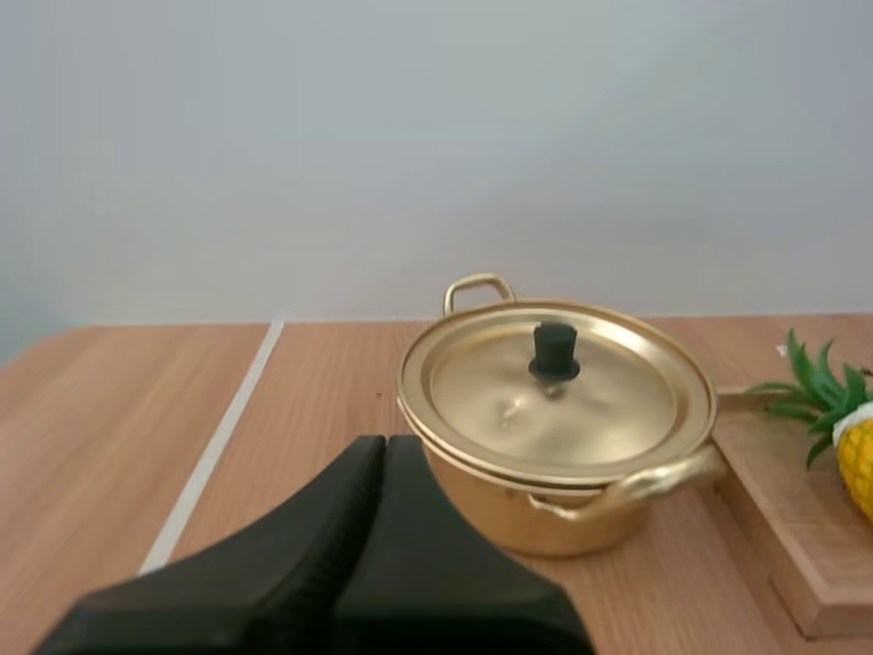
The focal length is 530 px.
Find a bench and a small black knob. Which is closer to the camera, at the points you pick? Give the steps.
Bench: at (96, 411), depth ~ 38.8 cm
Small black knob: at (553, 350), depth ~ 27.5 cm
Comparison: 27.5 < 38.8
Answer: small black knob
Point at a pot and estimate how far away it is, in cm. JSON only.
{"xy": [539, 516], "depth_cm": 24.6}
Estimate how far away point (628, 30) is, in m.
0.385
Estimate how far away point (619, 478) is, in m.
0.215
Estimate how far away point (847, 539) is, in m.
0.272
